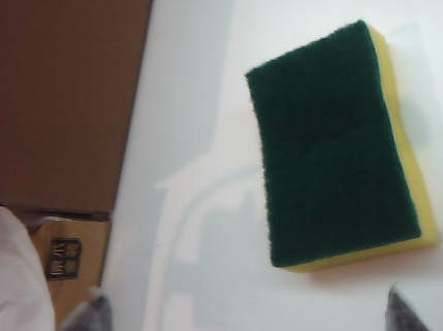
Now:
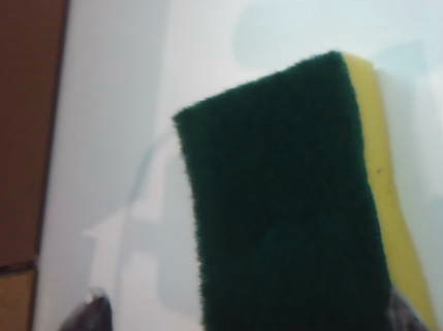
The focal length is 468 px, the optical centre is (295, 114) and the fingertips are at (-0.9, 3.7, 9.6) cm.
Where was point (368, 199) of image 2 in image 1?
[385, 114]
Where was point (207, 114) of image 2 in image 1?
[271, 70]
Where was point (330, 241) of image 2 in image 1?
[358, 143]
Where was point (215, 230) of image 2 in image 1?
[275, 146]
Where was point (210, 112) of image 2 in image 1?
[273, 68]
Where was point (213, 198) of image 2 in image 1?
[274, 125]
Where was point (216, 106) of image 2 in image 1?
[277, 64]
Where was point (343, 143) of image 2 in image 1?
[367, 77]
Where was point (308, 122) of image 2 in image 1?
[342, 66]
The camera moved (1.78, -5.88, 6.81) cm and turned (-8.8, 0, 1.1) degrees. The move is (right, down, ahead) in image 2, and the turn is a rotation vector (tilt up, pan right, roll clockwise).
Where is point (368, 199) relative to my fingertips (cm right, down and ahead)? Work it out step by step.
In image 1: (385, 114)
Lens distortion: small
Corrected for the turn = (385, 114) rotated by (8.8, 0, -1.1) degrees = (385, 40)
Shift in y = 40 - 199 = -159 px
Pixels from centre = 40 - 114 = -74 px
Depth = (focal length · move down - pixels from centre · move ahead) / shift = (468 · (-5.88) - (-74) · 6.81) / (-159) = (-2751.84 - (-503.94)) / (-159) = -2247.9 / (-159) = 14.1 cm
Right of the camera = (x - centre x) · depth / focal length = (368 - 295) · 14.1 / 468 = 2.2 cm
Down from the camera = (y - centre y) · depth / focal length = (199 - 114) · 14.1 / 468 = 2.6 cm
From the fingertips = (right, down, depth) - fingertips = (2.2, 2.6, 14.1) - (-0.9, 3.7, 9.6) = (3.1, -1.1, 4.5) cm
Would closing now pinch that exact spot? no
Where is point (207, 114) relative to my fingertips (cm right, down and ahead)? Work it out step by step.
In image 1: (271, 70)
Lens distortion: small
Corrected for the turn = (271, 70) rotated by (8.8, 0, -1.1) degrees = (269, -4)
Shift in y = -4 - 114 = -118 px
Pixels from centre = -4 - 114 = -118 px
Depth = (focal length · move down - pixels from centre · move ahead) / shift = (468 · (-5.88) - (-118) · 6.81) / (-118) = (-2751.84 - (-803.58)) / (-118) = -1948.26 / (-118) = 16.5 cm
Right of the camera = (x - centre x) · depth / focal length = (207 - 295) · 16.5 / 468 = -3.1 cm
Down from the camera = (y - centre y) · depth / focal length = (114 - 114) · 16.5 / 468 = 0.0 cm
From the fingertips = (right, down, depth) - fingertips = (-3.1, 0.0, 16.5) - (-0.9, 3.7, 9.6) = (-2.2, -3.7, 6.9) cm
Would closing now pinch that exact spot? no
